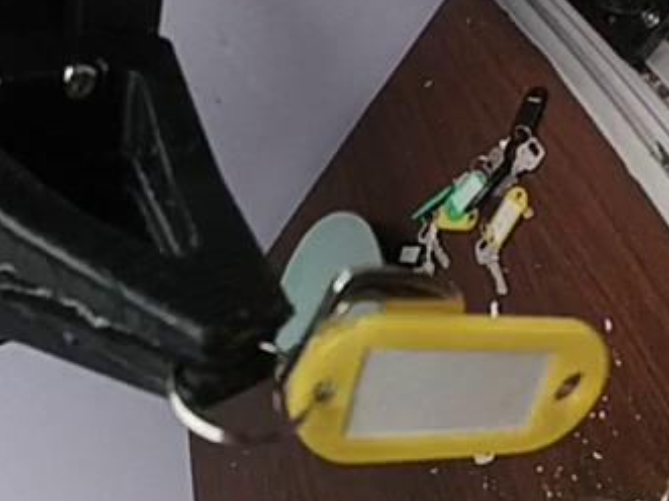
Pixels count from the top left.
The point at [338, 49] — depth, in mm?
700

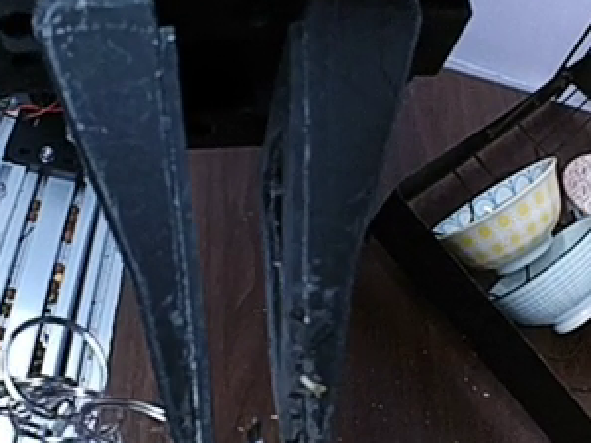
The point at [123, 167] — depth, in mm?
96

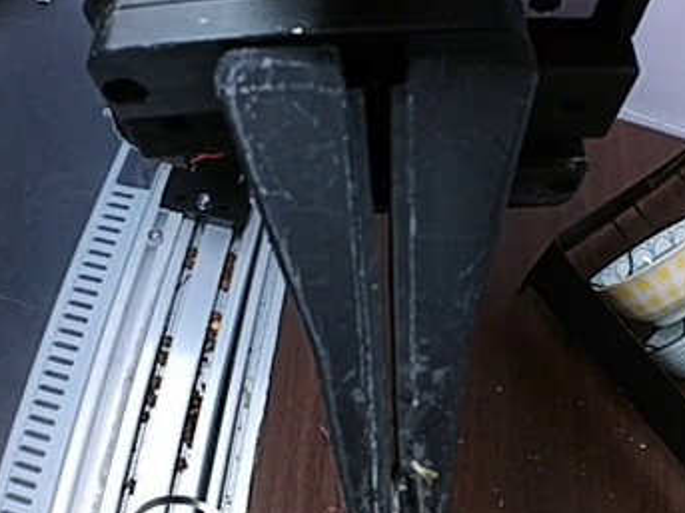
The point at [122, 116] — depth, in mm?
112

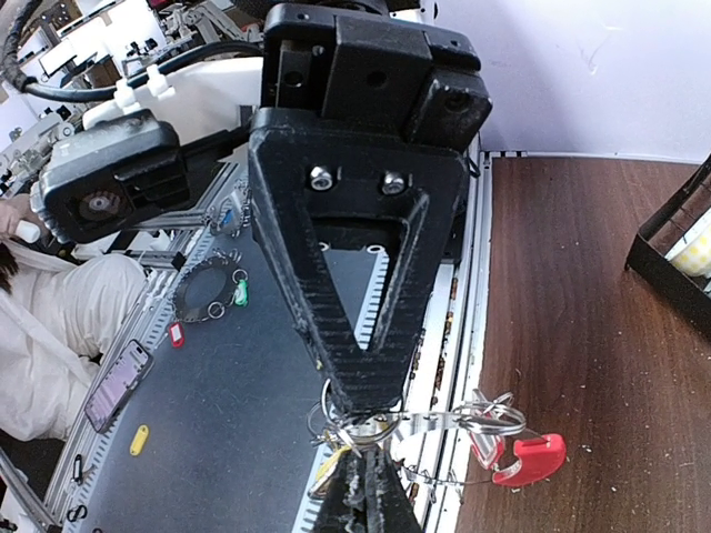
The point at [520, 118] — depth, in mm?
604

